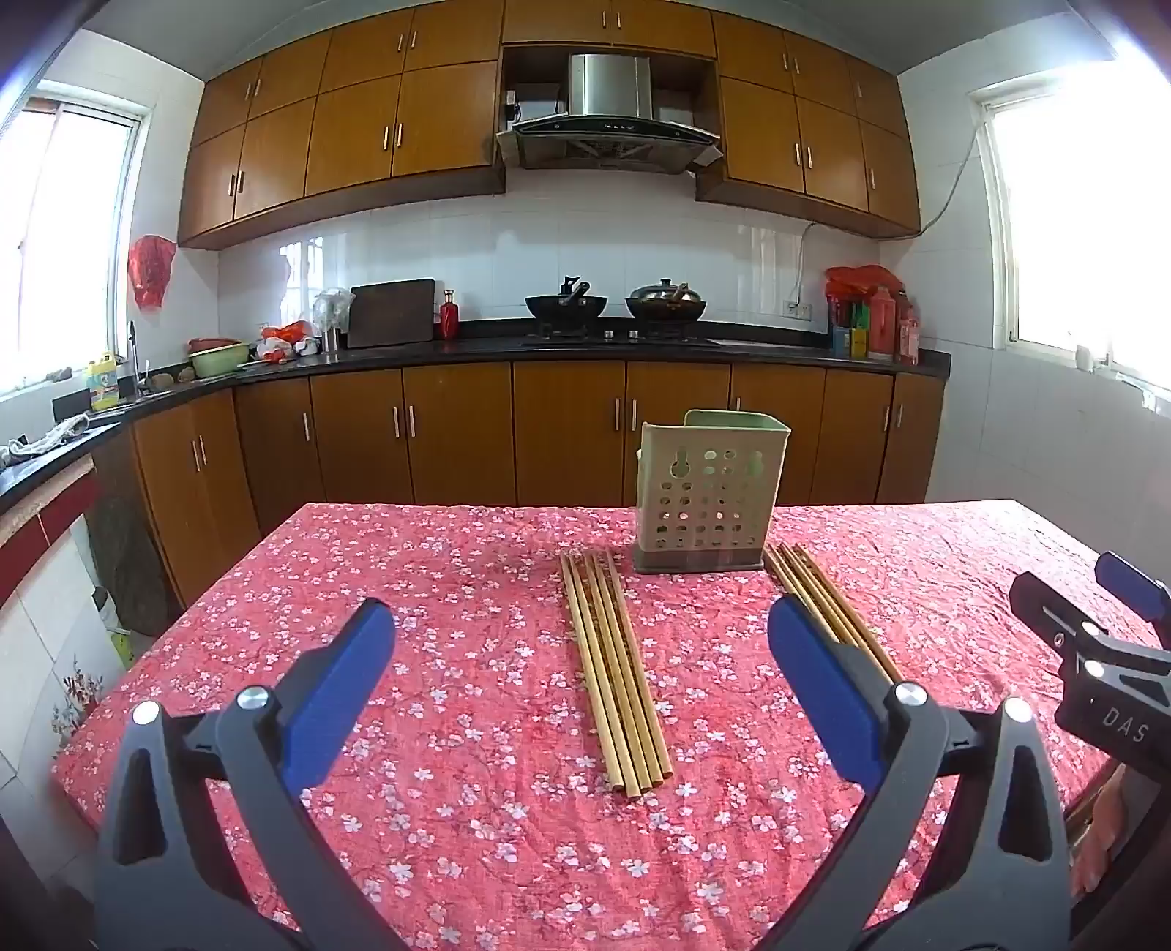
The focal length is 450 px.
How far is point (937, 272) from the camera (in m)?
1.502
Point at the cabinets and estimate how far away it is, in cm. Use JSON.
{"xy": [331, 132], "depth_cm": 122.8}
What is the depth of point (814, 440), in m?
1.623
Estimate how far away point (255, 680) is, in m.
0.241
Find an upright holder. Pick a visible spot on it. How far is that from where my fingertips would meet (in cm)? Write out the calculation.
Where the fingertips would meet: pixel (582, 595), depth ~ 13.1 cm
Upright holder: pixel (707, 497), depth ~ 39.4 cm
Ahead = object depth - fingertip depth = 39.4 - 13.1 = 26.3 cm
Right of the fingertips ~ 11.1 cm
Down from the fingertips ~ -1.8 cm
Total distance = sqrt(ahead**2 + right**2 + down**2) = sqrt(26.3**2 + 11.1**2 + (-1.8)**2) = 28.6 cm
